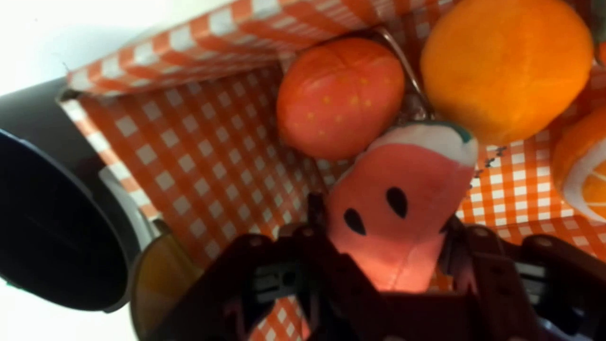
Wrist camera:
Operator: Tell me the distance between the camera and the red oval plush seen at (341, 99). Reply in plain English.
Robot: Looking through the camera, the red oval plush seen at (341, 99) is about 4.9 inches away.
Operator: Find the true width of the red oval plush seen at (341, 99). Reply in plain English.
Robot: The breadth of the red oval plush seen at (341, 99) is about 2.0 inches.
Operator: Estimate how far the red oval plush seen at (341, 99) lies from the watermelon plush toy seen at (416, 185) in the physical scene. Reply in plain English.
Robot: The segment joining the watermelon plush toy seen at (416, 185) and the red oval plush seen at (341, 99) has a length of 1.6 inches.
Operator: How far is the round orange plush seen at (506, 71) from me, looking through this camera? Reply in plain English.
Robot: Relative to the camera, the round orange plush seen at (506, 71) sits at a depth of 4.6 inches.
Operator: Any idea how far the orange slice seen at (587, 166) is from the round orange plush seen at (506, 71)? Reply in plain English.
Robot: The Euclidean distance from the orange slice seen at (587, 166) to the round orange plush seen at (506, 71) measures 2.1 inches.
